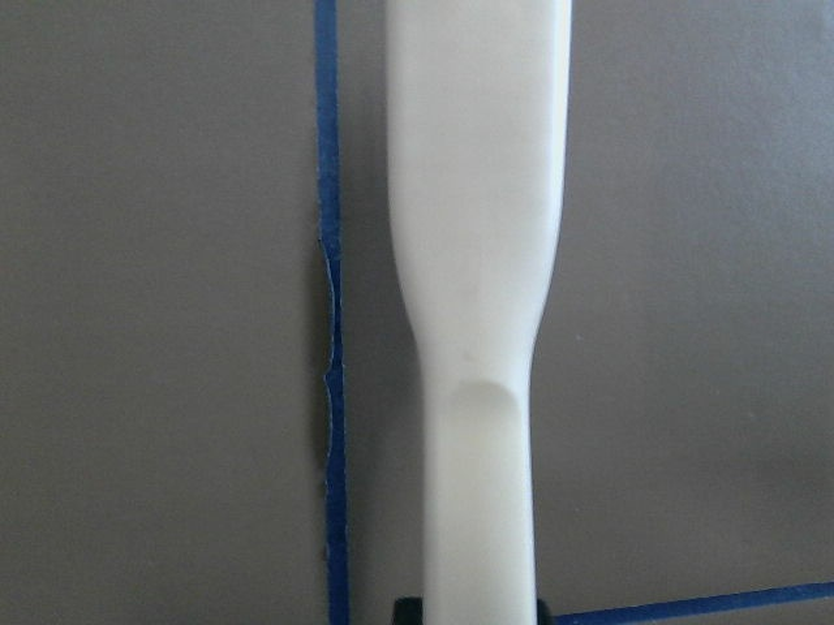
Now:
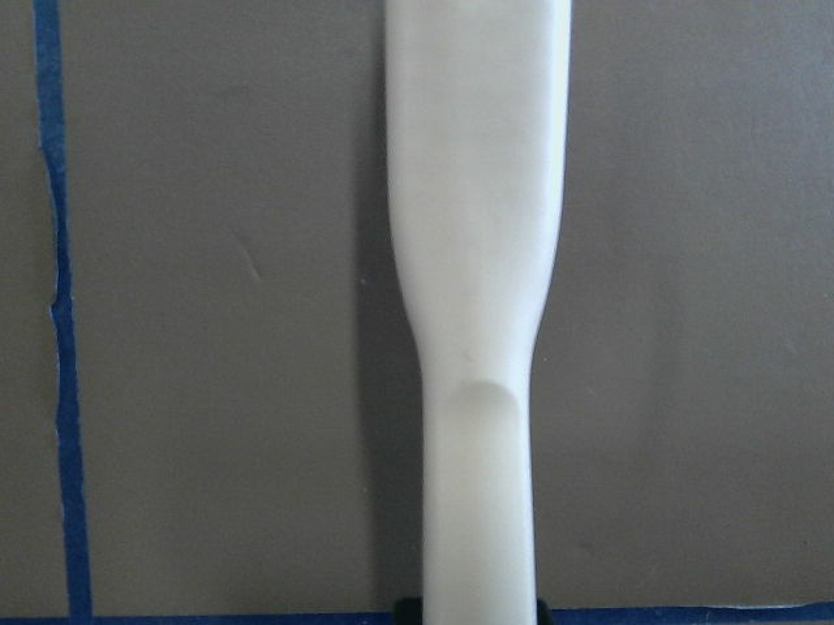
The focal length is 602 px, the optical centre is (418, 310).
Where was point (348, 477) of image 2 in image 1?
[564, 501]
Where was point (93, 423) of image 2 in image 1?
[357, 472]
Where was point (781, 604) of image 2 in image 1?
out of view
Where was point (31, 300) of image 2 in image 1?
[308, 369]
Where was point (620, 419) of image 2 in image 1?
[773, 437]
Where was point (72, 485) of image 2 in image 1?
[337, 526]
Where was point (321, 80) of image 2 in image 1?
hidden
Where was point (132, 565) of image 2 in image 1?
[386, 592]
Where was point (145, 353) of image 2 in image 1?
[402, 409]
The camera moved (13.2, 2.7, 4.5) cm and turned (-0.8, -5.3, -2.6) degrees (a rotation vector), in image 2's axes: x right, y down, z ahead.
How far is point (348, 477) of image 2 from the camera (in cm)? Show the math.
In image 1: (564, 501)
Lens distortion: small
With the camera's turn undone = (564, 501) rotated by (0.8, 5.3, 2.6) degrees = (615, 505)
Disparity in x = 615 − 348 = 267 px
Pixels from centre = 615 − 418 = 197 px
Depth = (focal length × move right − pixels from centre × move ahead) ÷ disparity = (602 × 13.2 − 197 × 4.5) ÷ 267 = (7946.4 − 886.5) ÷ 267 = 7059.9 ÷ 267 = 26.4 cm
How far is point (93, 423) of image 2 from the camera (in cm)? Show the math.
In image 1: (357, 472)
Lens distortion: small
With the camera's turn undone = (357, 472) rotated by (0.8, 5.3, 2.6) degrees = (406, 460)
Disparity in x = 406 − 93 = 313 px
Pixels from centre = 406 − 418 = -12 px
Depth = (focal length × move right − pixels from centre × move ahead) ÷ disparity = (602 × 13.2 − (-12) × 4.5) ÷ 313 = (7946.4 − (-54)) ÷ 313 = 8000.4 ÷ 313 = 25.6 cm
